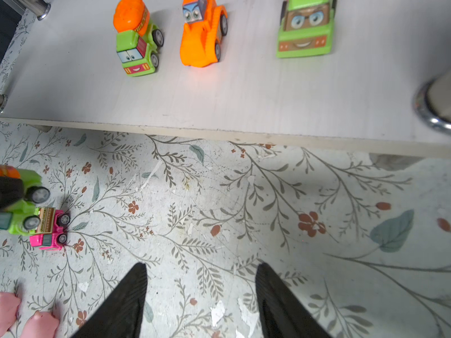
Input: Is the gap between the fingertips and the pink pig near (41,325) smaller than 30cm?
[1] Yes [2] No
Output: 1
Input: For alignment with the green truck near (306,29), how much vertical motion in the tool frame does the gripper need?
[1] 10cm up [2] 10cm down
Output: 1
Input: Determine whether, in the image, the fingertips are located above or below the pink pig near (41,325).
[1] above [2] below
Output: 1
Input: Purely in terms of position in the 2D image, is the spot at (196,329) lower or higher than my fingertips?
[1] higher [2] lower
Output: 2
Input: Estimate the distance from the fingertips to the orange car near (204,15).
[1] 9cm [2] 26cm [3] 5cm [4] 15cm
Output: 4
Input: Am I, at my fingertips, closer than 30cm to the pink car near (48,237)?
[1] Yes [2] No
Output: 1
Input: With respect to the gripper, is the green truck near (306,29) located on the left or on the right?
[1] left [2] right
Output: 2
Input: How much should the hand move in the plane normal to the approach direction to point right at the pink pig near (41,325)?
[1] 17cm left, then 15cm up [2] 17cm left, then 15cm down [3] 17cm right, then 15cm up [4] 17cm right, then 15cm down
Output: 2
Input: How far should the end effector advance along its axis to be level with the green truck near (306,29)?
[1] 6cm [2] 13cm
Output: 1
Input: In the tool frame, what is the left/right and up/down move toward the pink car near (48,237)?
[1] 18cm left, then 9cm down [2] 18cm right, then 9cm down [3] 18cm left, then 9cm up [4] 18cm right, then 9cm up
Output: 1
